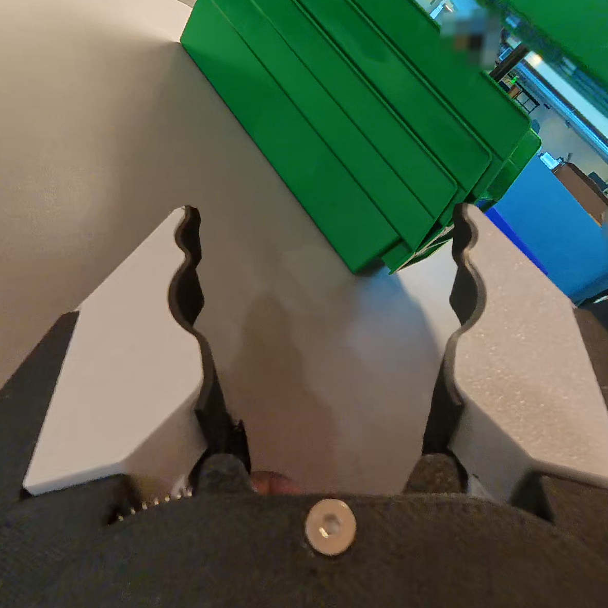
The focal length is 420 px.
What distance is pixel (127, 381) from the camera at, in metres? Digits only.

0.077

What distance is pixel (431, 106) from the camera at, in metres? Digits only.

0.237

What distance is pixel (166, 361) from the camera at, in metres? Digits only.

0.081

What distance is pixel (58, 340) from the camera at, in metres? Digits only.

0.086

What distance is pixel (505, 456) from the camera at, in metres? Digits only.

0.065

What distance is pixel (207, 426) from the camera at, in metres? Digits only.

0.077

